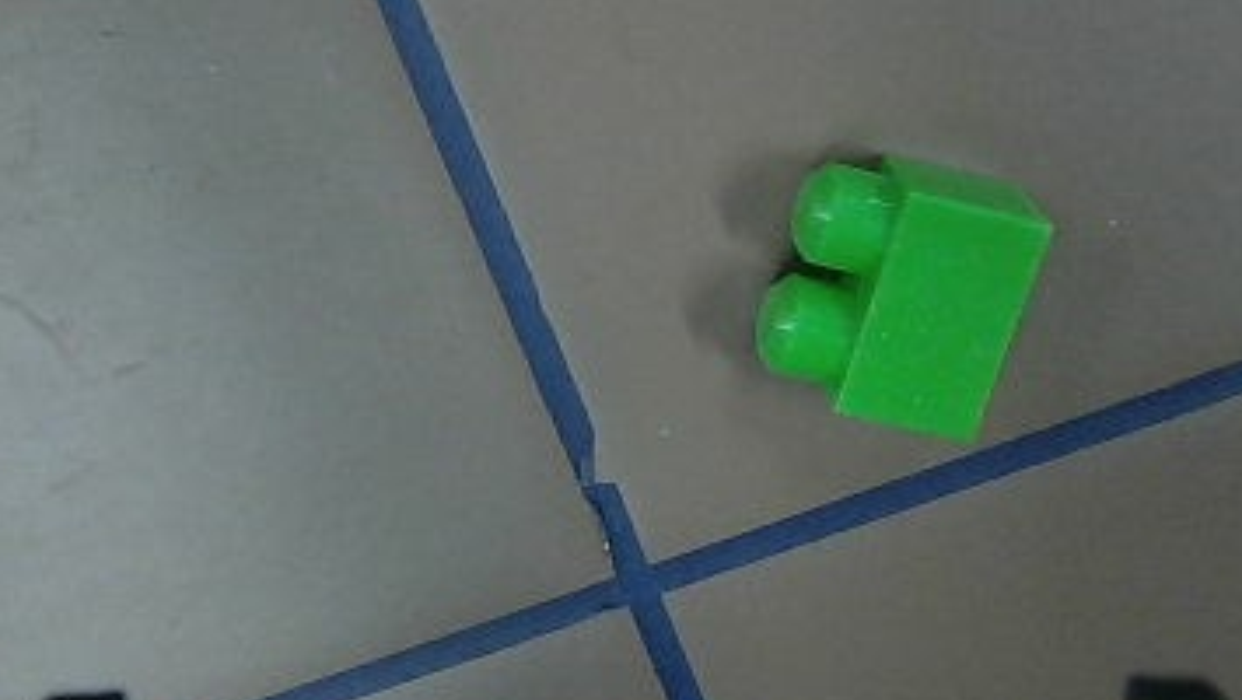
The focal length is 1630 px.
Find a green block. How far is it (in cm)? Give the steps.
Pixel: (928, 257)
Edges: (858, 415), (940, 169)
Span in pixels = √((940 − 858)² + (415 − 169)²) = 259 px
True span ≈ 6.6 cm
Depth = focal length × true span / span in pixels = 1630 × 6.6 / 259 = 41.5 cm
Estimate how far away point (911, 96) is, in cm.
42.3
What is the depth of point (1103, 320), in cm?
44.2
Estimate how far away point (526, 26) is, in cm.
41.9
